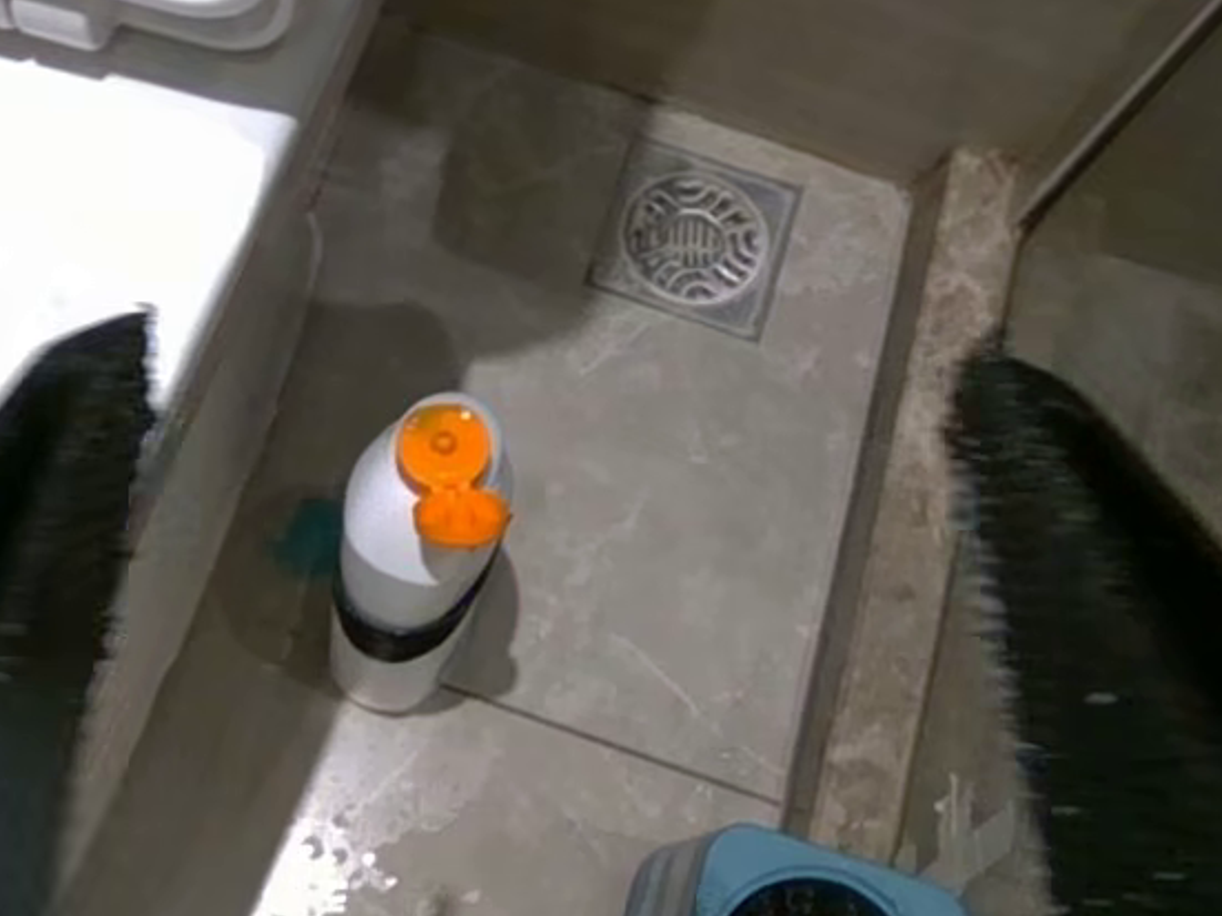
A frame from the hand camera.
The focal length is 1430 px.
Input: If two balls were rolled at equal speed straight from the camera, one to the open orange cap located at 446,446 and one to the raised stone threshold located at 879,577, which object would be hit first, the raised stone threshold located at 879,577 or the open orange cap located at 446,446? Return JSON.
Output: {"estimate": "the open orange cap"}
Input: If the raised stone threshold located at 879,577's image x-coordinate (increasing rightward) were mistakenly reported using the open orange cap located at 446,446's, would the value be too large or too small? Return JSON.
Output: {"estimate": "too small"}
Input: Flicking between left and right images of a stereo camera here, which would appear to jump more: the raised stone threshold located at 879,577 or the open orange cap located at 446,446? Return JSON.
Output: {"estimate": "the open orange cap"}
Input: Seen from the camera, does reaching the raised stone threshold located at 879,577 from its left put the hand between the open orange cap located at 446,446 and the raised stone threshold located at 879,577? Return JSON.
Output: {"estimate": "yes"}
